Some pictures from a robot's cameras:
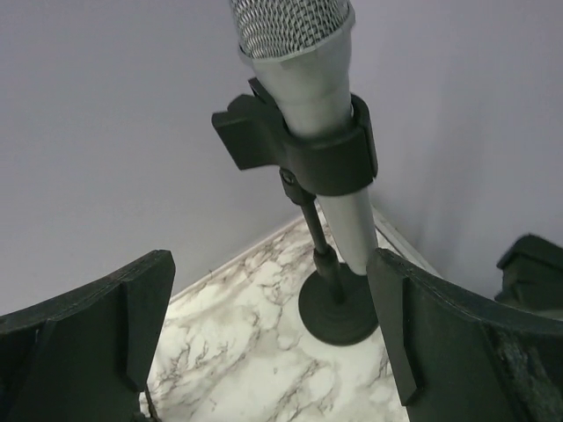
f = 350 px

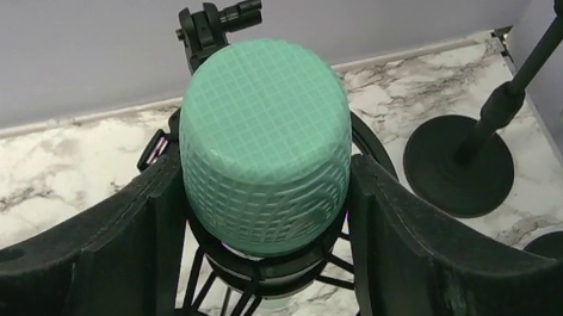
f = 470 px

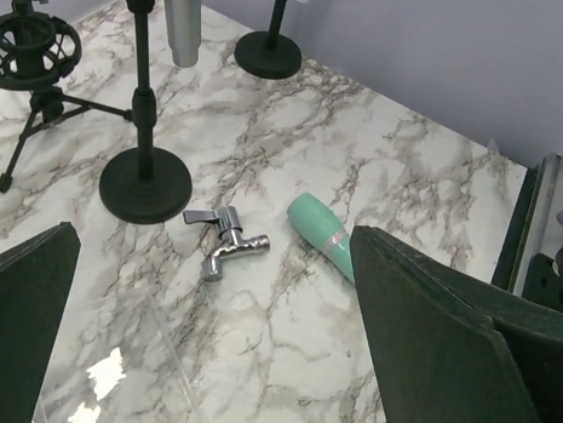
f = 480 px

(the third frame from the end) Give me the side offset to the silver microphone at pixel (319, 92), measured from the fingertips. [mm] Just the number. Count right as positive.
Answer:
+21
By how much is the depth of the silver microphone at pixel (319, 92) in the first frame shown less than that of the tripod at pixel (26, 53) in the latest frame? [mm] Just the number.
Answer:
263
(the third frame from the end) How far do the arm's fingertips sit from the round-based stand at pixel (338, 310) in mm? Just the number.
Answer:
317
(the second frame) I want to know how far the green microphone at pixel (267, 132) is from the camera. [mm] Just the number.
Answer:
94
